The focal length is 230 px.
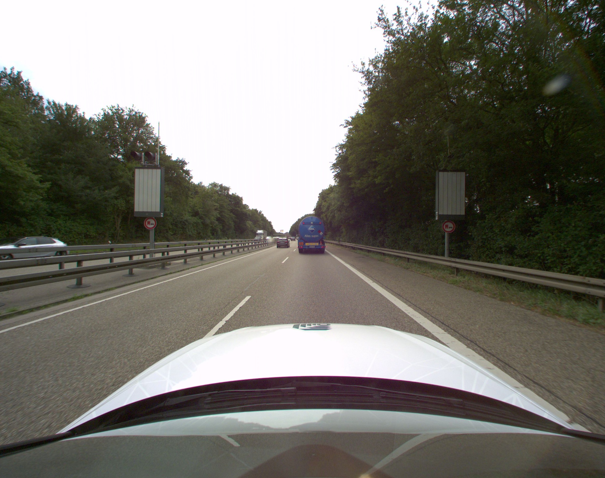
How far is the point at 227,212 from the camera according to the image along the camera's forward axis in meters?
71.4

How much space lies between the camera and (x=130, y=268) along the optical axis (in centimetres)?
877

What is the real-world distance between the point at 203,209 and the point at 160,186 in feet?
169

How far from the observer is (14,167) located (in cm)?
1702

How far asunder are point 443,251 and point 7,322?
15.7 m

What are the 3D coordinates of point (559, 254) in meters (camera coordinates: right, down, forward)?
(7.49, 0.45, 6.52)

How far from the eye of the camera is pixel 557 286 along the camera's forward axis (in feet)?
15.1

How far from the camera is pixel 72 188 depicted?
2348cm

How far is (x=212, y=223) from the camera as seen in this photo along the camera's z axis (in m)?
55.6

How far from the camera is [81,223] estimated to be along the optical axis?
25098 mm

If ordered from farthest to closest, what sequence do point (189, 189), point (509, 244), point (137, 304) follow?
1. point (189, 189)
2. point (509, 244)
3. point (137, 304)

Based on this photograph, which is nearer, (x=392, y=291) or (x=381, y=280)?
(x=392, y=291)

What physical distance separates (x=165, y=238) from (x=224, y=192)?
42.2 m

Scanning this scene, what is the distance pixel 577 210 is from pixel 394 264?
22.4 ft

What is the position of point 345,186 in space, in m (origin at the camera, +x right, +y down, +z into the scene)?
(3.92, -4.66, 20.63)

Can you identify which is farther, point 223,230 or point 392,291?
point 223,230

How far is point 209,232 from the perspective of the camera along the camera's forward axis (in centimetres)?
5844

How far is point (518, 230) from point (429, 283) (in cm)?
460

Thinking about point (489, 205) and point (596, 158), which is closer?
point (596, 158)

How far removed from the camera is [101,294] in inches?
259

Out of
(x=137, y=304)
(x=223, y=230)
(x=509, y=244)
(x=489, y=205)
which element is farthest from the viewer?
(x=223, y=230)

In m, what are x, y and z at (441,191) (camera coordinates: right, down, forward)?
(6.58, -2.24, 10.73)

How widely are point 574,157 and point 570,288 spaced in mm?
6484
